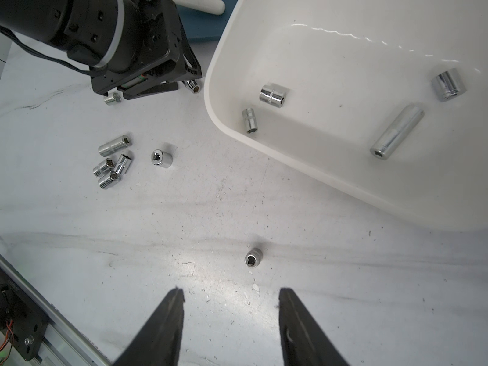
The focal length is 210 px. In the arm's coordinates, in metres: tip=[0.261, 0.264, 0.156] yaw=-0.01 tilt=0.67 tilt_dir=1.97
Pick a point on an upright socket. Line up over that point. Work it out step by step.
Upright socket: pixel (253, 257)
Where the gripper would land: (271, 250)
Offset right in the image ≈ -0.016 m
Offset up in the image ≈ -0.004 m
Image right, in the arm's axes = (cos(yaw), sin(yaw)) = (cos(-0.01), sin(-0.01)) = (1.000, -0.010)
Image up, in the arm's axes = (-sin(yaw), cos(yaw)) = (0.010, 1.000)
Move = offset right × image right + offset up × image up = -0.016 × (1.000, -0.010) + (-0.004) × (0.010, 1.000) = (-0.016, -0.004) m
Goal = tip + move = (0.261, 0.264) + (-0.016, -0.004) = (0.245, 0.260) m
Length of the move = √((-0.016)² + (-0.004)²) = 0.016 m
Lined up to begin with (within 0.02 m)? 0.016 < 0.02, so yes
